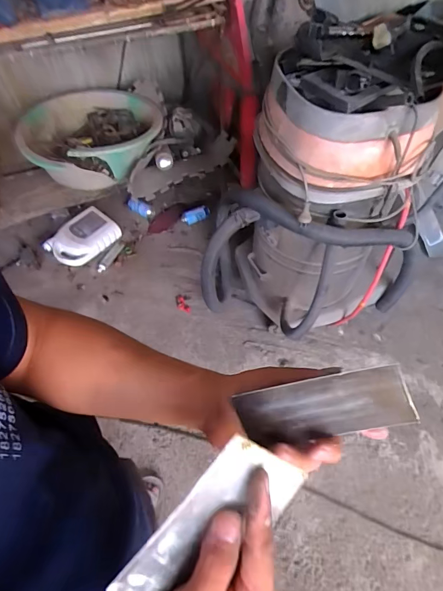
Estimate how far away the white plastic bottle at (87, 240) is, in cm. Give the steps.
Endpoints: (56, 259), (109, 218)
Real size ~ 30.0 cm
Size in pixels = sqrt((109 - 56)**2 + (259 - 218)**2) = 67 px
Focal length ~ 380 px
Distance = focal length * real size / size in pixels = 380 * 30.0 / 67 = 170.1 cm
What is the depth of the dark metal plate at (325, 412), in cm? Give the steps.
Endpoints: (241, 423), (408, 388)
Real size ~ 13.8 cm
Size in pixels = sqrt((408 - 241)**2 + (423 - 388)**2) = 171 px
Distance = focal length * real size / size in pixels = 380 * 13.8 / 171 = 30.7 cm
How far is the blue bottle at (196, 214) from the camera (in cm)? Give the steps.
Endpoints: (181, 221), (209, 210)
Real size ~ 14.6 cm
Size in pixels = sqrt((209 - 181)**2 + (221 - 210)**2) = 30 px
Distance = focal length * real size / size in pixels = 380 * 14.6 / 30 = 184.9 cm
